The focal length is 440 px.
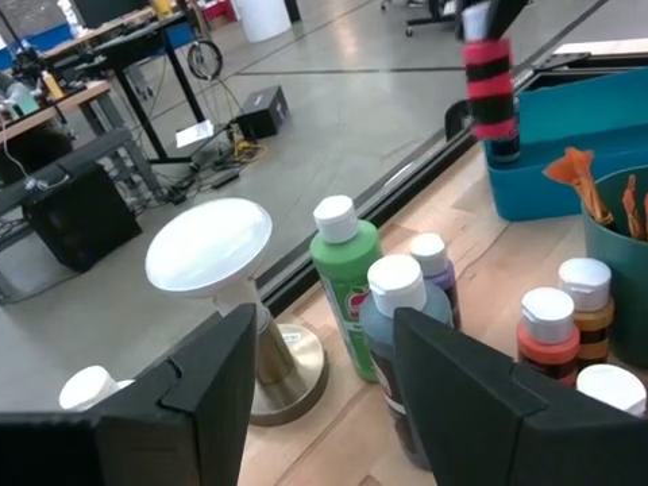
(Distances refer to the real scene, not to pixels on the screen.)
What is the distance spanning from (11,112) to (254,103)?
63.85 inches

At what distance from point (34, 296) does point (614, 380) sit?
112.06 inches

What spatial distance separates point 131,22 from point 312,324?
9.934 ft

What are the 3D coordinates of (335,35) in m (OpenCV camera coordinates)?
(0.122, -2.400, 5.100)

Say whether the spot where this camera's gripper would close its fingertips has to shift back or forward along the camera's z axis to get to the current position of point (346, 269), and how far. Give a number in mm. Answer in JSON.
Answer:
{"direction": "forward", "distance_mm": 185}

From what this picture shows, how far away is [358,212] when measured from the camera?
0.547 meters

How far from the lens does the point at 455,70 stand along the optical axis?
10.606ft

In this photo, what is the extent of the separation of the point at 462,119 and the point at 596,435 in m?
0.691

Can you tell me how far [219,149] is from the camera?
3.287m

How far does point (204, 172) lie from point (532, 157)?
2.771 m

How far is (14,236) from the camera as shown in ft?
8.106

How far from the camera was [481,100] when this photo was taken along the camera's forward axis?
13.95 inches

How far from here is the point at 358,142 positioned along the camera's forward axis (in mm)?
2760

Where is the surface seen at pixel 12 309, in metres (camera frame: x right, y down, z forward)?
(-1.779, 0.382, 2.333)

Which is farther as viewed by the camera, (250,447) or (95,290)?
(95,290)

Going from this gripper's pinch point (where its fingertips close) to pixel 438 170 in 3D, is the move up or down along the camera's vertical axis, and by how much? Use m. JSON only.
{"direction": "up", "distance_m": 0.117}

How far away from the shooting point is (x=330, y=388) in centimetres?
37.7

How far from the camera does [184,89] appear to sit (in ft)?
10.760

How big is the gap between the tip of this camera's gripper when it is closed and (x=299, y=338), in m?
0.304

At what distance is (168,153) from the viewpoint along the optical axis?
10.668 feet

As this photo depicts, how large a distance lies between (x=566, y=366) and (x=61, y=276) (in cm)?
280.4

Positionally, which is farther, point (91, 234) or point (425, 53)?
point (425, 53)

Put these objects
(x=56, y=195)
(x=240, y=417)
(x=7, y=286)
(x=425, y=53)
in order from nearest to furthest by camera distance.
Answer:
(x=240, y=417)
(x=56, y=195)
(x=7, y=286)
(x=425, y=53)

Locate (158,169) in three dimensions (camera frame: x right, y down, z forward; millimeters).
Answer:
(-1272, -565, 3262)

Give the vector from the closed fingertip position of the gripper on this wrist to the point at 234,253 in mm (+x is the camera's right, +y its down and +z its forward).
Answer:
(-60, -13, 177)

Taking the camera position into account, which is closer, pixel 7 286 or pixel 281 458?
pixel 281 458

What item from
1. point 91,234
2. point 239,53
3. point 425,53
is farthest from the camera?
point 239,53
